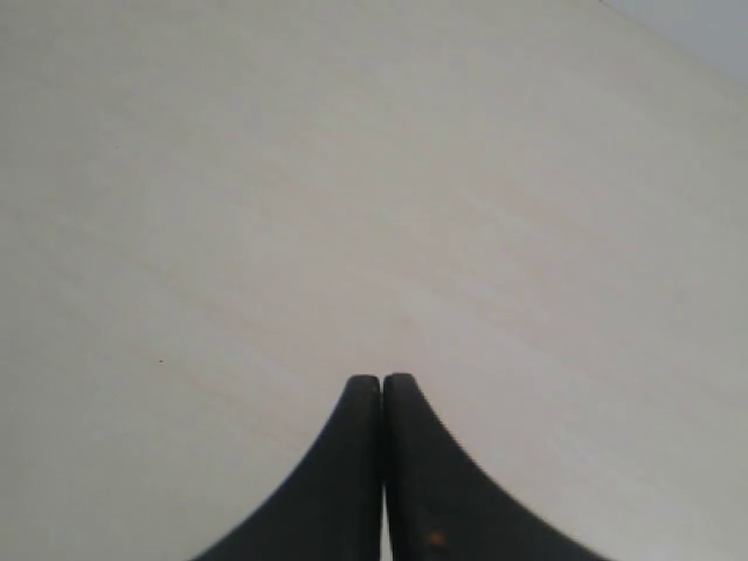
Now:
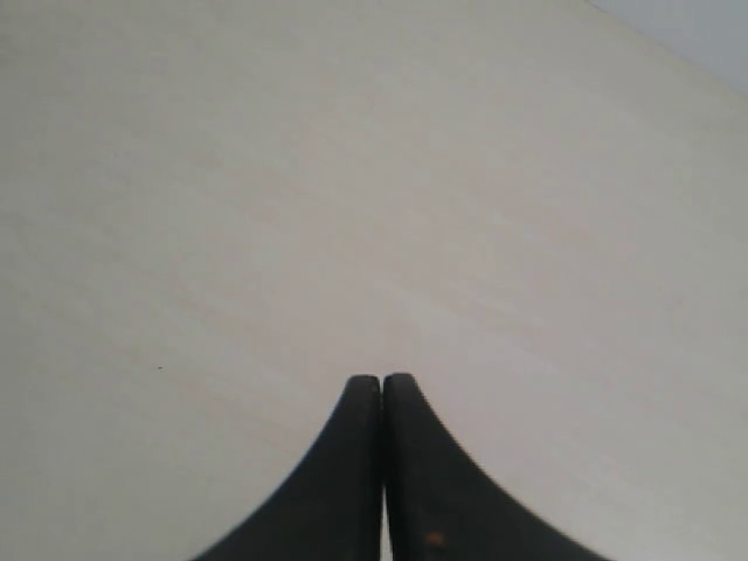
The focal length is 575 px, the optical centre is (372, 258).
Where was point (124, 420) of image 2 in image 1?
[125, 413]
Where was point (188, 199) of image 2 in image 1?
[189, 192]
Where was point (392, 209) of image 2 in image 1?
[393, 203]
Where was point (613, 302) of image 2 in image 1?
[614, 297]
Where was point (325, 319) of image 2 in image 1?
[326, 313]
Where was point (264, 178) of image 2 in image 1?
[265, 171]
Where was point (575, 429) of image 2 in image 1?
[576, 424]
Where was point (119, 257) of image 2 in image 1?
[120, 250]
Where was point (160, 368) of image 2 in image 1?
[161, 362]
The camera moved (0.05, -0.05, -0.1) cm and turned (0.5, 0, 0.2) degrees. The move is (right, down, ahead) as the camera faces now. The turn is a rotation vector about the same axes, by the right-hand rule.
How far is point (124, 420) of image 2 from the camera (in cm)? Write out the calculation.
Same point in image 1: (125, 413)
Lens distortion: small
Without the rotation = (125, 413) rotated by (-0.5, 0, -0.2) degrees = (125, 419)
Disparity in x = 125 − 124 = 1 px, too small to triangulate
Depth ≈ 21.0 cm
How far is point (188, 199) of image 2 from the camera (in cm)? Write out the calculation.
Same point in image 1: (189, 192)
Lens distortion: small
Without the rotation = (189, 192) rotated by (-0.5, 0, -0.2) degrees = (189, 198)
Disparity in x = 189 − 188 = 1 px, too small to triangulate
Depth ≈ 26.9 cm
